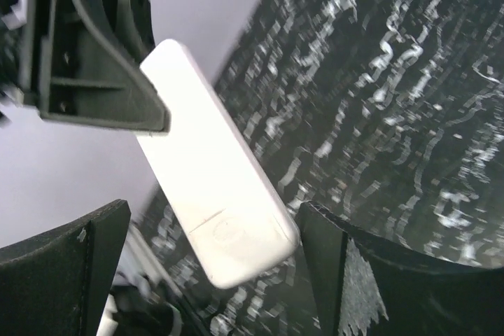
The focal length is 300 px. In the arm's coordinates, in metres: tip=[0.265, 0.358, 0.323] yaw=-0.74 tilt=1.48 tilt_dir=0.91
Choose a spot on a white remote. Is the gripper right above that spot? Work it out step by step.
White remote: pixel (234, 218)
Going straight down, the gripper lands at: (214, 208)
Gap right in the image ≈ 0.007 m
Gap up in the image ≈ -0.007 m
Image right, in the arm's axes = (cos(yaw), sin(yaw)) = (cos(-0.74), sin(-0.74)) = (0.738, -0.674)
Image up, in the arm's axes = (-sin(yaw), cos(yaw)) = (0.674, 0.738)
Move = gap right · image right + gap up · image up = 0.007 · (0.738, -0.674) + (-0.007) · (0.674, 0.738) = (0.000, -0.010) m
Goal = tip + move = (0.265, 0.358) + (0.000, -0.010) = (0.265, 0.348) m
Length of the move = √(0.000² + (-0.010)²) = 0.010 m
Lined up (within 0.02 m)? 0.010 < 0.02, so yes
